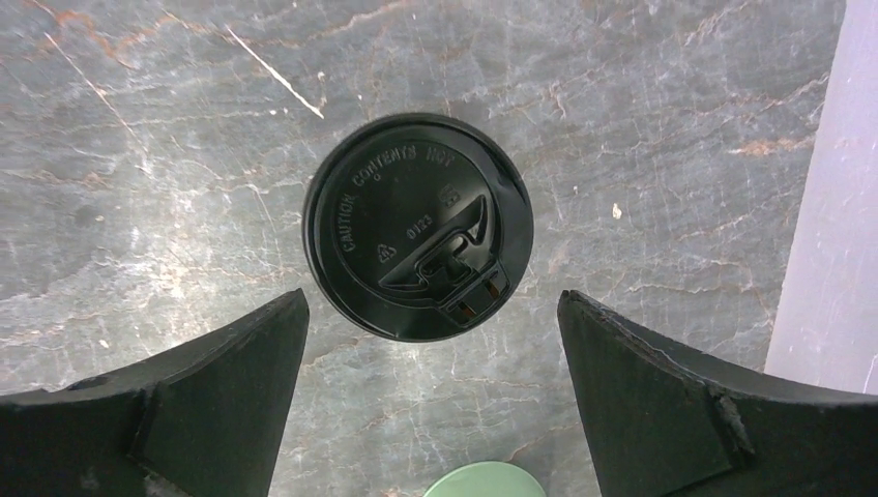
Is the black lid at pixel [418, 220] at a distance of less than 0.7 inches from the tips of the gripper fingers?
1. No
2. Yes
1
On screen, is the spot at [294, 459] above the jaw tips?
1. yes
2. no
2
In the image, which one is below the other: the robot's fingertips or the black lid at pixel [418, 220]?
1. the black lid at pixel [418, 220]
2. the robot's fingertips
2
